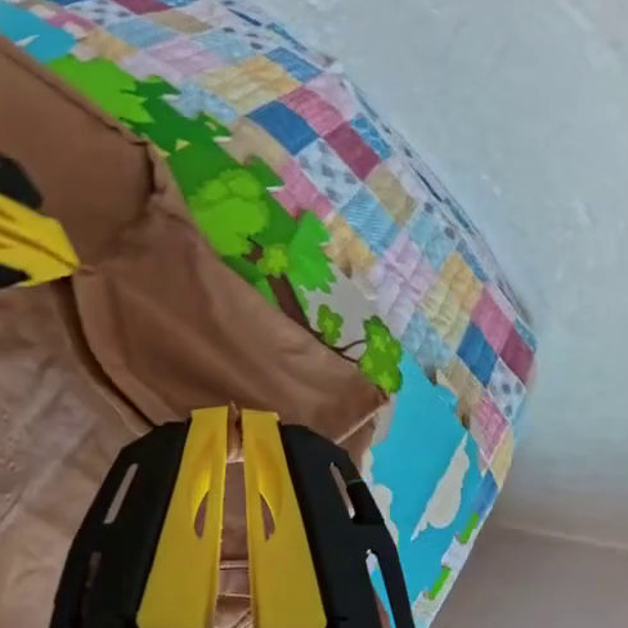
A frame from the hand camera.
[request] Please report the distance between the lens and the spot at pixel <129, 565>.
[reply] about 51 mm
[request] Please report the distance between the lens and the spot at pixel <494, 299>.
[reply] about 607 mm
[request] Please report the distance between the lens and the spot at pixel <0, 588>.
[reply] about 136 mm
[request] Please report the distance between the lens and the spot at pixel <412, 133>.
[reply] about 598 mm
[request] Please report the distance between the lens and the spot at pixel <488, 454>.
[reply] about 477 mm
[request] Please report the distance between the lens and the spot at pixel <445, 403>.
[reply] about 447 mm
